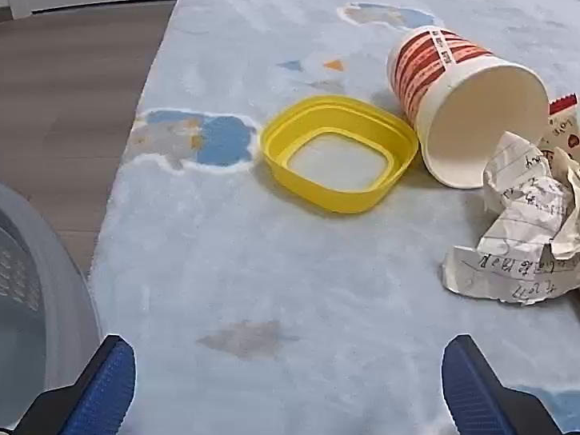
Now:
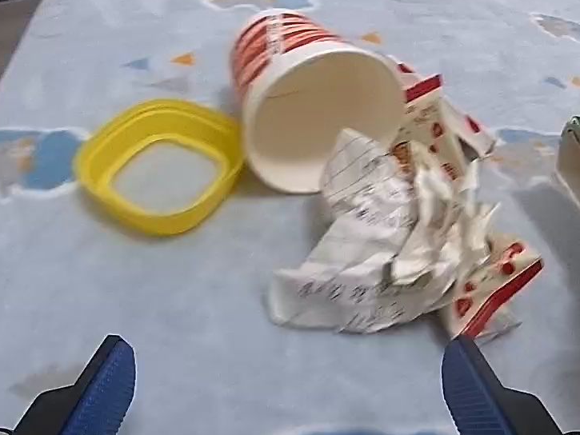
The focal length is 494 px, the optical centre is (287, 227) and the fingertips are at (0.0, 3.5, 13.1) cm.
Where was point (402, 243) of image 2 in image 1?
[559, 228]
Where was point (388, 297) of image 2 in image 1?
[543, 274]
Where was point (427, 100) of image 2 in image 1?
[566, 114]
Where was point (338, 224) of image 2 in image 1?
[512, 207]
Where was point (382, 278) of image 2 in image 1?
[541, 257]
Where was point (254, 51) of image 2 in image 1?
[424, 60]
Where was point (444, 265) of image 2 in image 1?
out of view
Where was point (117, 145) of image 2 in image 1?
[290, 132]
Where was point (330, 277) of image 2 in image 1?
[505, 252]
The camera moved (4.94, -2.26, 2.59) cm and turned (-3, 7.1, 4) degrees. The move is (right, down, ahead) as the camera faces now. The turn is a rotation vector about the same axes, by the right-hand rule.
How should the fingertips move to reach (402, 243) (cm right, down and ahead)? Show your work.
Same point in image 1: (559, 228)
Lens distortion: too large to triangulate
Estimated depth ≈ 17.3 cm
Right of the camera = (x - centre x) · depth / focal length = (402 - 287) · 17.3 / 494 = 4.0 cm
Down from the camera = (y - centre y) · depth / focal length = (243 - 227) · 17.3 / 494 = 0.6 cm
From the fingertips = (right, down, depth) - fingertips = (4.0, 0.6, 17.3) - (0.0, 3.5, 13.1) = (4.0, -2.9, 4.2) cm
Between the fingers? no
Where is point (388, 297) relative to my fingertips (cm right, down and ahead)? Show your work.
Same point in image 1: (543, 274)
Lens distortion: too large to triangulate
Estimated depth ≈ 17.7 cm
Right of the camera = (x - centre x) · depth / focal length = (388 - 287) · 17.7 / 494 = 3.6 cm
Down from the camera = (y - centre y) · depth / focal length = (297 - 227) · 17.7 / 494 = 2.5 cm
From the fingertips = (right, down, depth) - fingertips = (3.6, 2.5, 17.7) - (0.0, 3.5, 13.1) = (3.6, -1.0, 4.6) cm
Between the fingers? no
